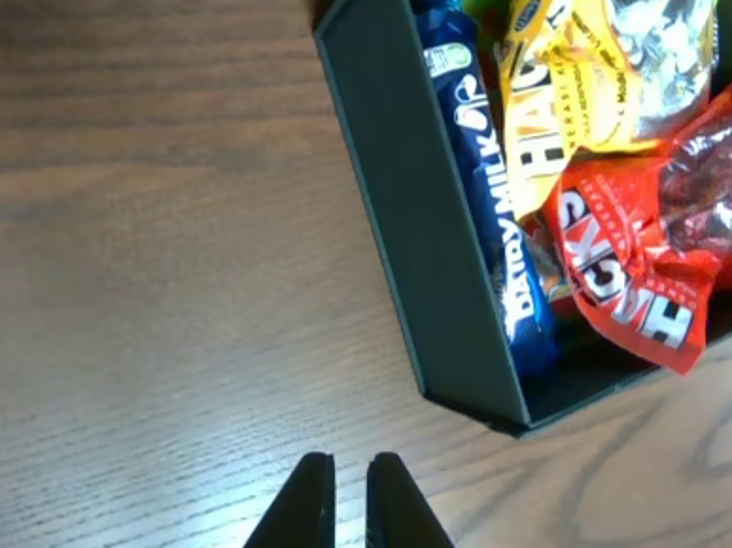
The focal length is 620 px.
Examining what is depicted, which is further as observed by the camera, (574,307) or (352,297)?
(574,307)

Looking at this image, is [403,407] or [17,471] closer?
[17,471]

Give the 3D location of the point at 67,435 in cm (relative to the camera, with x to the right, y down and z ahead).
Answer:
(-12.0, 6.5, 24.3)

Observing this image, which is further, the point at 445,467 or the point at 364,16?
the point at 445,467

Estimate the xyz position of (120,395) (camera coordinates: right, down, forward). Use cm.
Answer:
(-10.2, 5.0, 25.0)

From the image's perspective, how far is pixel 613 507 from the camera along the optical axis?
0.339 m

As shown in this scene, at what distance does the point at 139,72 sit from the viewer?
9.99 inches

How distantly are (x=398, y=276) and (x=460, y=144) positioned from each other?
0.236 ft

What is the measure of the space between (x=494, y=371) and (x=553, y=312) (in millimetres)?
85

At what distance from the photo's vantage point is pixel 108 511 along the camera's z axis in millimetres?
248

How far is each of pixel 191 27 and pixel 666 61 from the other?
21.0 cm

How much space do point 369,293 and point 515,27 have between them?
0.131 meters

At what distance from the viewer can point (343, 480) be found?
284 millimetres

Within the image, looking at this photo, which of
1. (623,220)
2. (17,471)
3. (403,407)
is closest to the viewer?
(17,471)

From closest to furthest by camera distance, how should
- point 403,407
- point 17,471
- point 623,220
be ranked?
1. point 17,471
2. point 623,220
3. point 403,407

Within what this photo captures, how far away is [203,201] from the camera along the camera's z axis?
26.3cm

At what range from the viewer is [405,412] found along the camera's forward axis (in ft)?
0.969

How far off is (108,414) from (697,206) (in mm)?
268

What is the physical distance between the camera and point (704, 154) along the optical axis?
27.6 cm

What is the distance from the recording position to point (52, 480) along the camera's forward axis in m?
0.241

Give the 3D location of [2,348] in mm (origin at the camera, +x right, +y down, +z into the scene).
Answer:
(-142, 29, 235)

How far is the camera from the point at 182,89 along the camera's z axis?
0.853 feet

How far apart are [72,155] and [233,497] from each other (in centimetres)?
16.0
